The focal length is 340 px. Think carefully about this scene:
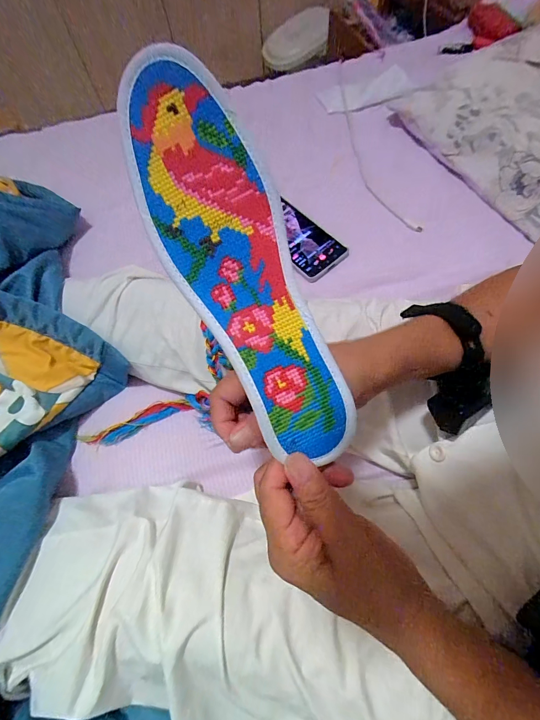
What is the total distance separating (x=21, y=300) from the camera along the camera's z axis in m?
0.37

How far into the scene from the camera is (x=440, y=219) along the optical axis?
1.704 ft

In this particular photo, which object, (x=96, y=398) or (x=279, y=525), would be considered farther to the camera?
(x=96, y=398)

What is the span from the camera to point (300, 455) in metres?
0.20

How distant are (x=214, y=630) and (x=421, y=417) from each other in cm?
25.0

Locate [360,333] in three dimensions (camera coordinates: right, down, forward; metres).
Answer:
(0.092, -0.027, 0.342)

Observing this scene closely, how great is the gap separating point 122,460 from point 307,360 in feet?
0.92

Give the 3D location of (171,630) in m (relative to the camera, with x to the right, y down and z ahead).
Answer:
(-0.068, 0.187, 0.233)

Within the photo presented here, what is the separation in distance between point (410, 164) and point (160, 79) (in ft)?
1.66

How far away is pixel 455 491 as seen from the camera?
0.29 metres

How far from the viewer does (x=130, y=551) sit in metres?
0.29

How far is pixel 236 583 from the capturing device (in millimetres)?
257

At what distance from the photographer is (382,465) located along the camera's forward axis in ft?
1.21

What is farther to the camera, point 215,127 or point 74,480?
point 74,480

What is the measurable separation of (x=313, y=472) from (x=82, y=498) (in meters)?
0.28

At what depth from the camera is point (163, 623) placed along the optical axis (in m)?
0.23

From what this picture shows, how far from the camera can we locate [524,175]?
0.48 m

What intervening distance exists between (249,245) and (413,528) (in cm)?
27.5

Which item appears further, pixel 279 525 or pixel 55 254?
pixel 55 254

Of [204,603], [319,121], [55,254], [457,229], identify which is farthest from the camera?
[319,121]

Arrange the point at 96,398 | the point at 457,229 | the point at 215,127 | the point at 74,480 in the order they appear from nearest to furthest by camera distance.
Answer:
the point at 215,127
the point at 74,480
the point at 96,398
the point at 457,229

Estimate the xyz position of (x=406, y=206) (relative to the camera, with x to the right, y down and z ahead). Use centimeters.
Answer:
(21.9, -24.7, 54.0)

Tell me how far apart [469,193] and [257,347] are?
0.50m
